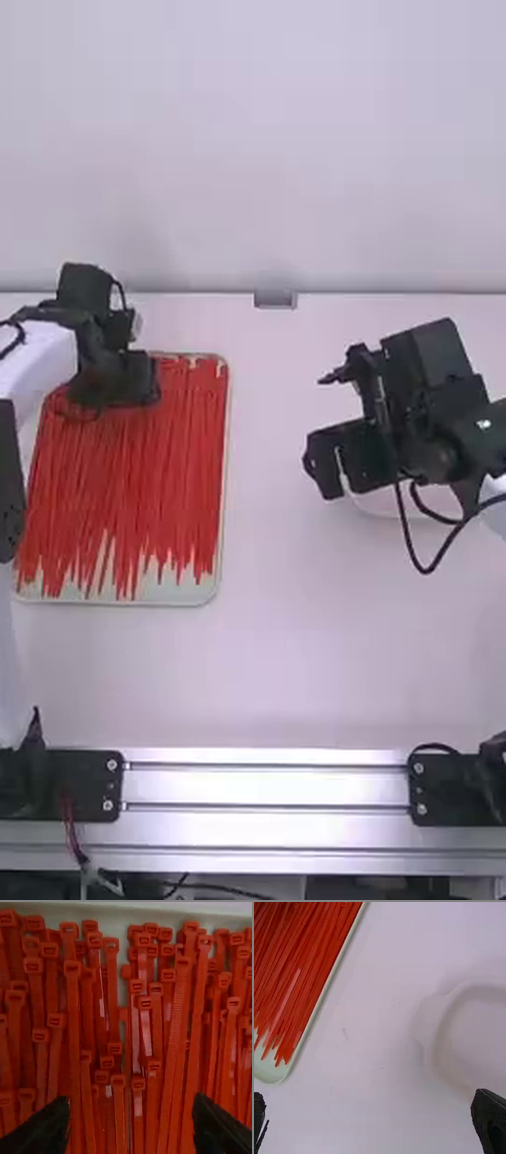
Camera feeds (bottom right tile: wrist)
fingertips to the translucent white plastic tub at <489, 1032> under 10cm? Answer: no
